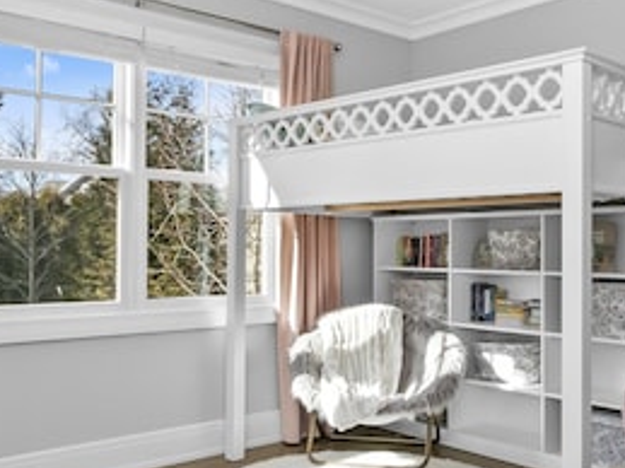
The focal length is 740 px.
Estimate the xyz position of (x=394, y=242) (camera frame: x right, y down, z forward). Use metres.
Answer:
(0.52, 0.05, 4.64)

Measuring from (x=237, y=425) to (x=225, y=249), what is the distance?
3.13 ft

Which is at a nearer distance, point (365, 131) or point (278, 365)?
point (365, 131)

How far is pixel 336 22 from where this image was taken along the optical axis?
14.8 ft

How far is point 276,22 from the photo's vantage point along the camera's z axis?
421 centimetres

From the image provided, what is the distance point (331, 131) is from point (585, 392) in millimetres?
1658

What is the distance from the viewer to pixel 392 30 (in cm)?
475

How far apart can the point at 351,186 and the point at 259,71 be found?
1148 mm

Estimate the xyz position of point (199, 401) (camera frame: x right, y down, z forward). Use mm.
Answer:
(-595, 886, 3934)

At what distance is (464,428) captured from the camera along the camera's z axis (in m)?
4.21

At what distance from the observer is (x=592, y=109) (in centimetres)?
266

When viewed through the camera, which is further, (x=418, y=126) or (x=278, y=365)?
(x=278, y=365)

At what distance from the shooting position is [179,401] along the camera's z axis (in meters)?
3.86

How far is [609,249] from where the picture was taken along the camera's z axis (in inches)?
145

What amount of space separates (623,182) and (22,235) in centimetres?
266

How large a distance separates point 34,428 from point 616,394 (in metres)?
2.79

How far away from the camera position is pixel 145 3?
3679 mm

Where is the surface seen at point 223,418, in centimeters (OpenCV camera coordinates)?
(-48, 100, 401)

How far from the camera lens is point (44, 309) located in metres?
3.53

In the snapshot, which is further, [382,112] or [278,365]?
[278,365]

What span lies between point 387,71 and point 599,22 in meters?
1.39
